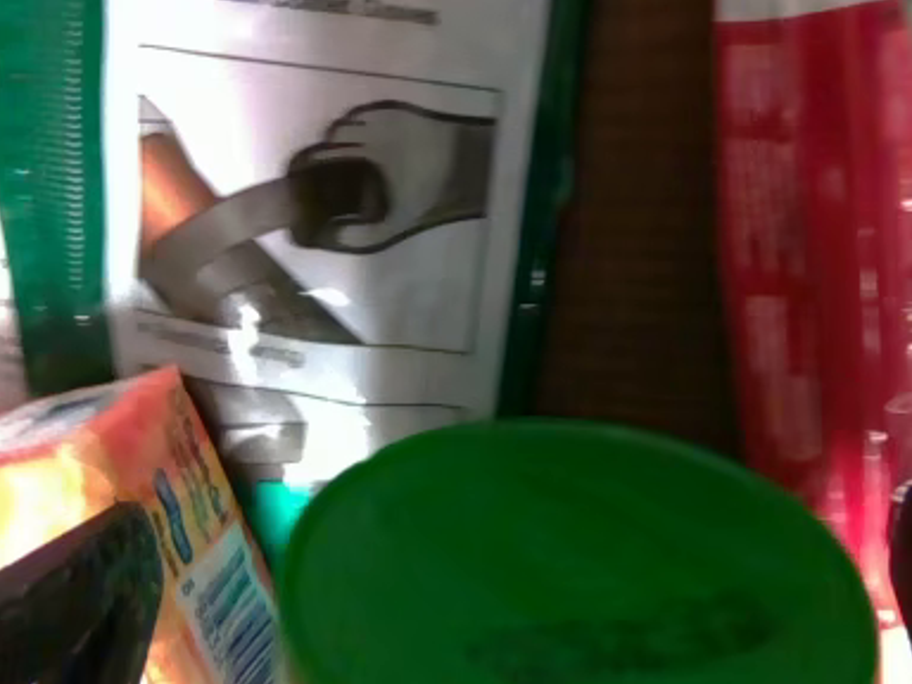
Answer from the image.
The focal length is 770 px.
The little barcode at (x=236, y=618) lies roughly 0.045 m from the fingertips.
